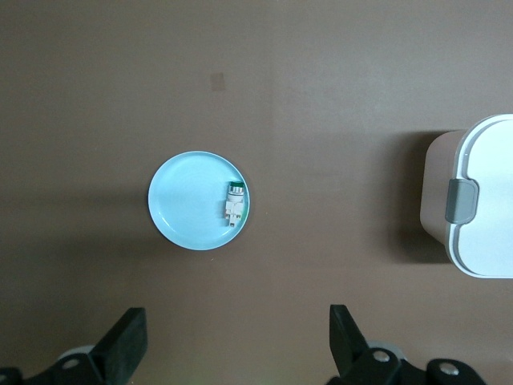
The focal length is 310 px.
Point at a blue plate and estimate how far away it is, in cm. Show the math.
Position in the image: (189, 184)
Edge pixels: (148, 200), (249, 200)
Size in the image = 249 - 148 = 101 px
Real size ≈ 18.6 cm
Depth = focal length · real size / size in the image = 310 · 18.6 / 101 = 57.1 cm
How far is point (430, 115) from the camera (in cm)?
56.2
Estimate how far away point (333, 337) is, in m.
0.143
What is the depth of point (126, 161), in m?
0.570
